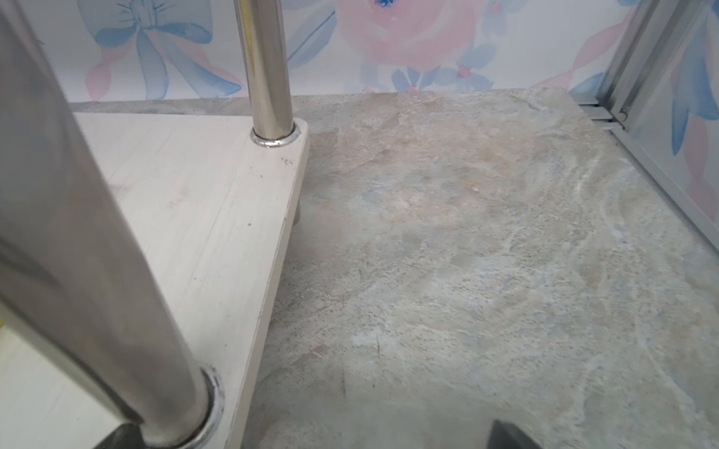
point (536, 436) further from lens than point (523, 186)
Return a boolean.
False

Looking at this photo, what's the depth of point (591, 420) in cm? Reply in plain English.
Maybe 18.6 cm.

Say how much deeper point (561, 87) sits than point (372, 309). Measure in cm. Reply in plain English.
About 22.7 cm further away.

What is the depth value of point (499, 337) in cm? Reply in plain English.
About 21.3 cm from the camera.

